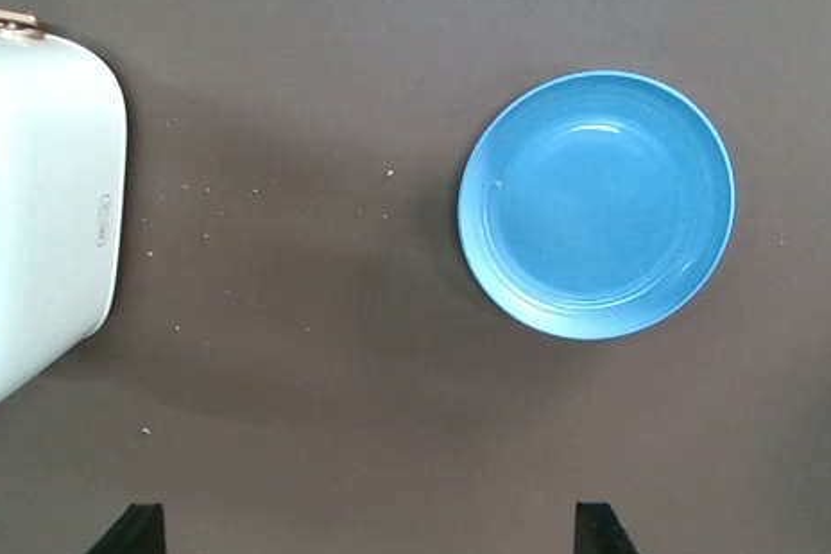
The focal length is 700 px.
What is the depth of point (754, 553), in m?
0.609
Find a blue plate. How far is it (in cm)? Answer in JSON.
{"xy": [599, 194], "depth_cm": 51.7}
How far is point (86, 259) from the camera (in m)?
0.481
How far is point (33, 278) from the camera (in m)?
0.410
